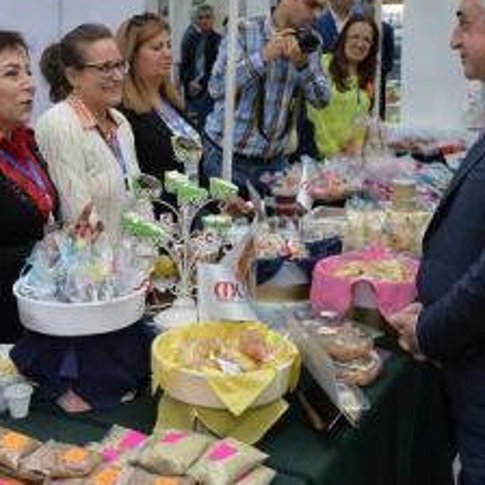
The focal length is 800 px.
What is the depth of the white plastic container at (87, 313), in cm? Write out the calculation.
Endpoints: (16, 305), (143, 313)
Real size ≈ 23.0 cm
Size in pixels = sqrt((143 - 16)^2 + (313 - 305)^2) = 127 px
Depth = focal length * real size / size in pixels = 800 * 23.0 / 127 = 144.9 cm
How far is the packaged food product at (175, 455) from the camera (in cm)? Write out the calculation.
Endpoints: (136, 461), (215, 439)
Real size ≈ 12.3 cm
Size in pixels = sqrt((215 - 136)^2 + (461 - 439)^2) = 82 px
Depth = focal length * real size / size in pixels = 800 * 12.3 / 82 = 120.0 cm
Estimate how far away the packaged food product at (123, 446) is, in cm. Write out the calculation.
Endpoints: (104, 460), (135, 430)
Real size ≈ 7.0 cm
Size in pixels = sqrt((135 - 104)^2 + (460 - 430)^2) = 43 px
Depth = focal length * real size / size in pixels = 800 * 7.0 / 43 = 130.2 cm
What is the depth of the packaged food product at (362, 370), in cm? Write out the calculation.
Endpoints: (339, 374), (383, 360)
Real size ≈ 9.2 cm
Size in pixels = sqrt((383 - 339)^2 + (374 - 360)^2) = 46 px
Depth = focal length * real size / size in pixels = 800 * 9.2 / 46 = 160.0 cm
